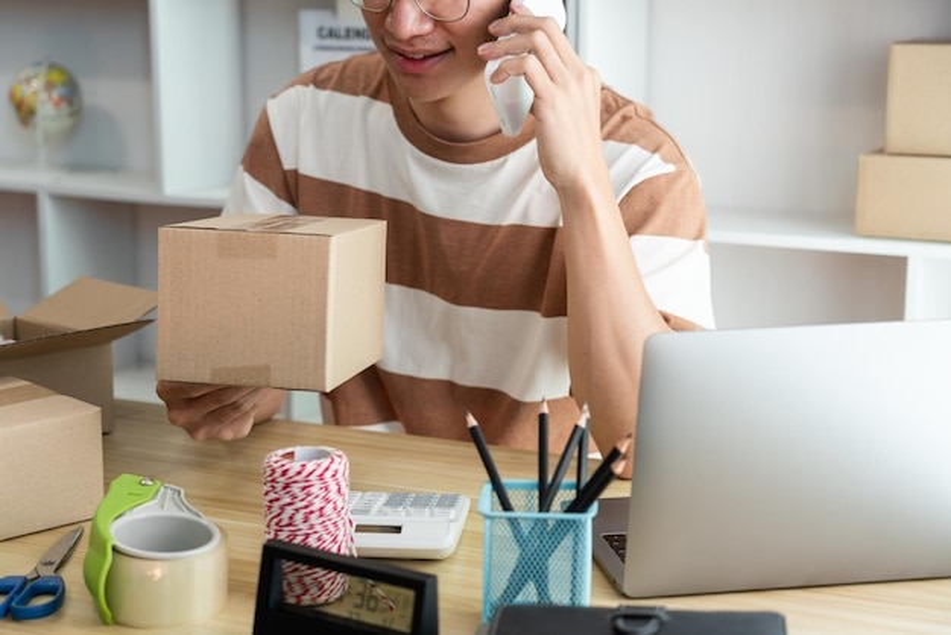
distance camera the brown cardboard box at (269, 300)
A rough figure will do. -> 163 centimetres
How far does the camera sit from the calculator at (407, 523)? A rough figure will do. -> 163 centimetres
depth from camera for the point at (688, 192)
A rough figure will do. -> 209 centimetres
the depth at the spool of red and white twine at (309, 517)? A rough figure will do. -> 150 centimetres
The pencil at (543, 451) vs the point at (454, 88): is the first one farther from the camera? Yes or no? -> no
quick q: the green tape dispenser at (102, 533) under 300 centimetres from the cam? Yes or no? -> yes
